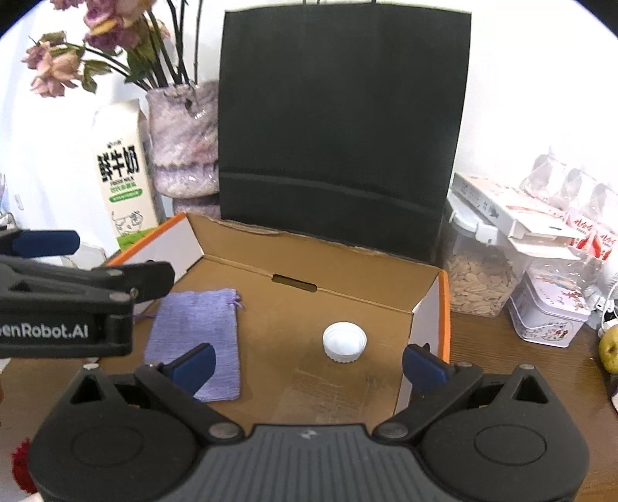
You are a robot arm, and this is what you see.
Give me the width of the white cap located at (344, 342), please.
around 4.2 cm

Estimate the camera's range to the white cap located at (344, 342).
around 26.3 cm

